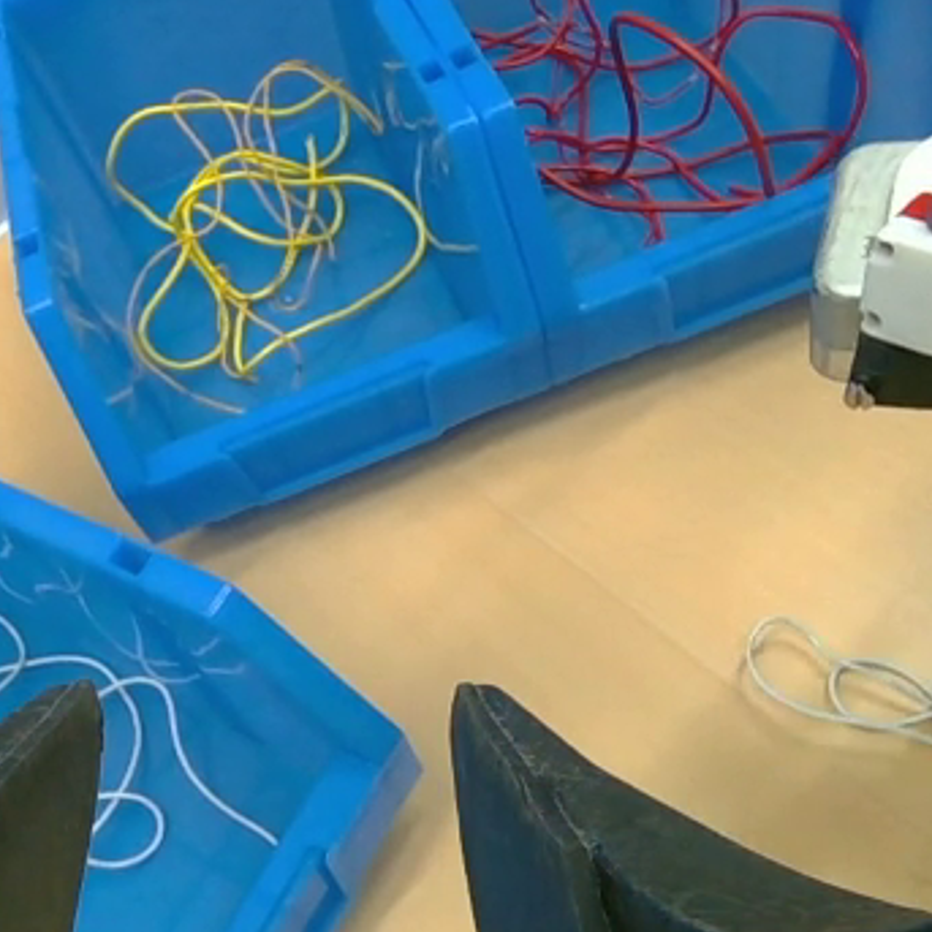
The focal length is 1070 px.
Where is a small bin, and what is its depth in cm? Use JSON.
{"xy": [177, 6], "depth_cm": 44.9}
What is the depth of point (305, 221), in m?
0.459
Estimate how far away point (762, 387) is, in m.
0.374
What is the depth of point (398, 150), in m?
0.421
